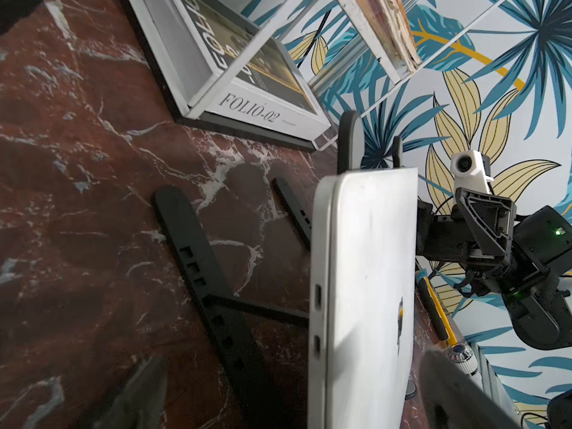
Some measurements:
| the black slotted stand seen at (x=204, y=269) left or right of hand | Left |
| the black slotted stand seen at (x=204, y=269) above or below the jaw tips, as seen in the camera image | Above |
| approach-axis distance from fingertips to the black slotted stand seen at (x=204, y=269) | 10 cm |
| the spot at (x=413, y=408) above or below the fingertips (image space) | Below |
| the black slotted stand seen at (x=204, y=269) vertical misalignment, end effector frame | 5 cm down |
